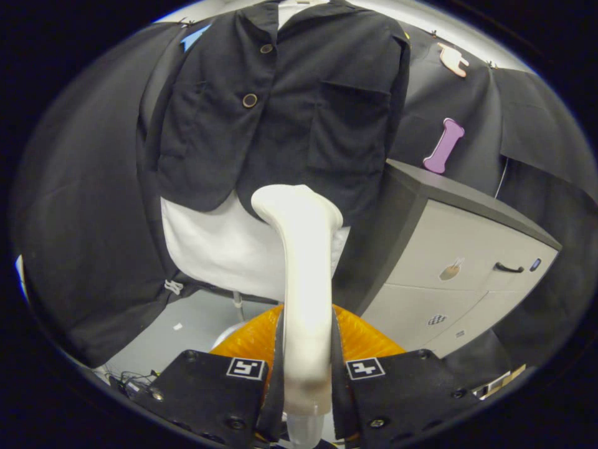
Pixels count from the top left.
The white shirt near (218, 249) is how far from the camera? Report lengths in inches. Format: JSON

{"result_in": 12.9}

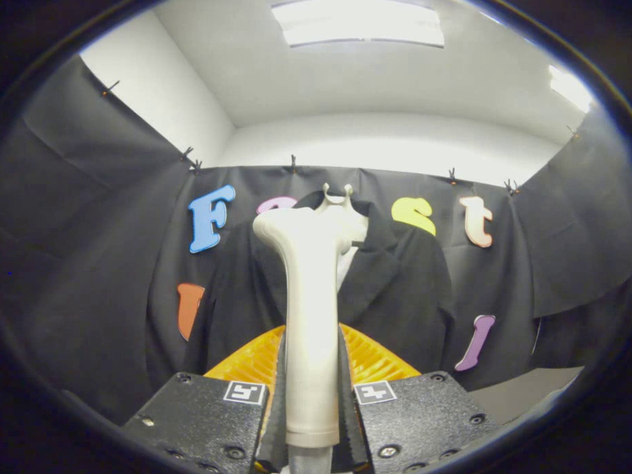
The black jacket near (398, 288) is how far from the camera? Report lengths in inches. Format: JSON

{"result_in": 11.8}

